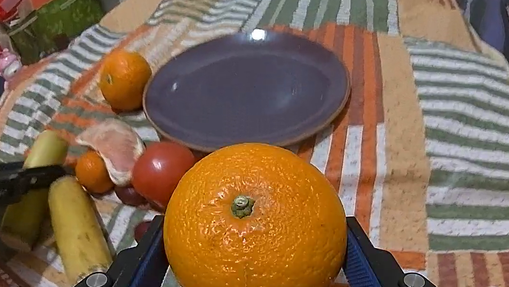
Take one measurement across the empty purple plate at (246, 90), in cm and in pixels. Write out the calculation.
True size ~ 19.0 cm
Edge pixels: (143, 97), (350, 83)
Size in the image = sqrt((350 - 143)**2 + (97 - 83)**2) = 207 px
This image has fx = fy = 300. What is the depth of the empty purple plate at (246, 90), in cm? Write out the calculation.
Depth = focal length * true size / size in the image = 300 * 19.0 / 207 = 27.5 cm
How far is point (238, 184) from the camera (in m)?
0.091
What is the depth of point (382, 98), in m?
0.243
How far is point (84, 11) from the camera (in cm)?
131.3
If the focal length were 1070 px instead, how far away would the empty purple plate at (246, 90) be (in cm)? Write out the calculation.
Depth = focal length * true size / size in the image = 1070 * 19.0 / 207 = 98.2 cm
